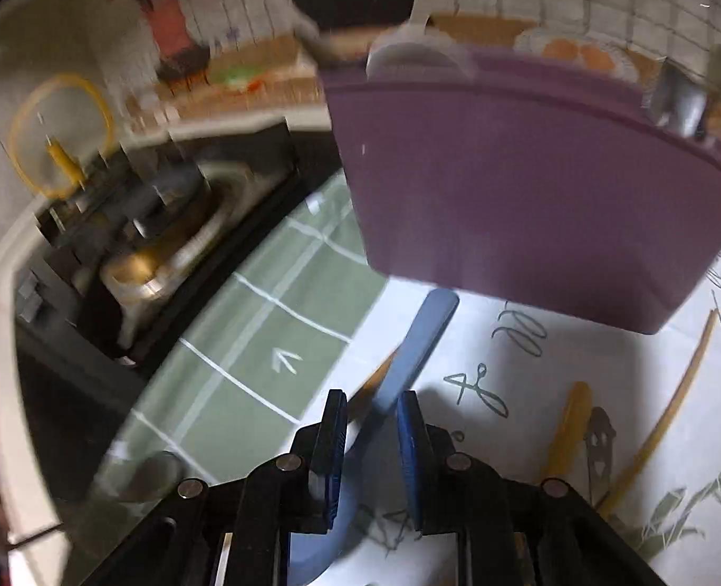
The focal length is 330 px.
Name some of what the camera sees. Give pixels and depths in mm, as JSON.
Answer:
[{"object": "white mat", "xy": [557, 382], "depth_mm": 124}, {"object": "purple box", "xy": [520, 192], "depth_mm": 104}]

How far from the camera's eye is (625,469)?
0.292ft

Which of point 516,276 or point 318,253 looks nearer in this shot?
point 516,276

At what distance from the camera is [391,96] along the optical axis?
96 millimetres

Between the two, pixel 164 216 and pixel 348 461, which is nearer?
pixel 348 461

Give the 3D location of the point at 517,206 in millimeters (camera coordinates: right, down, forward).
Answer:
(59, -34, 110)

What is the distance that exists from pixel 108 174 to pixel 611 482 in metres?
0.719

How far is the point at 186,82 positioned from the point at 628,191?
677 millimetres

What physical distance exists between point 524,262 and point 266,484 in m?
0.129

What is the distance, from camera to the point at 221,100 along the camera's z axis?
1.474ft

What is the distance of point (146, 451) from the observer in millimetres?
124

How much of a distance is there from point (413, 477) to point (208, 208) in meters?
0.245

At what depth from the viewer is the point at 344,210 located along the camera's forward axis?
0.204 metres

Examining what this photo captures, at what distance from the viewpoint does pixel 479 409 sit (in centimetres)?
12.5

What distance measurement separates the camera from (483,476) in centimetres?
6.8

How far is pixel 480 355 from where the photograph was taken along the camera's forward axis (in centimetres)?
14.0

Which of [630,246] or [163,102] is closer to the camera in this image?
[630,246]

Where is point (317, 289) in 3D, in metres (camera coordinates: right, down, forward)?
(-0.024, -0.002, 0.177)
